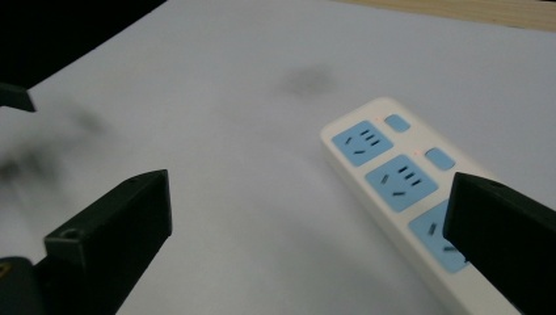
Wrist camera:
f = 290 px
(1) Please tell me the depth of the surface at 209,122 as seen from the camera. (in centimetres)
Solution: 31.1 centimetres.
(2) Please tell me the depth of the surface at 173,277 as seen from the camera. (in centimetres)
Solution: 21.6 centimetres.
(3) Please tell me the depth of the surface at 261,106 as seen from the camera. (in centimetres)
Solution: 30.5 centimetres.
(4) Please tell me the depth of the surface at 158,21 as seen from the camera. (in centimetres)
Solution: 51.2 centimetres.
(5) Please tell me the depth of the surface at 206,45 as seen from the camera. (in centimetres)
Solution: 41.6 centimetres.
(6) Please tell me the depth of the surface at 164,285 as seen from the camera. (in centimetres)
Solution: 21.4 centimetres.
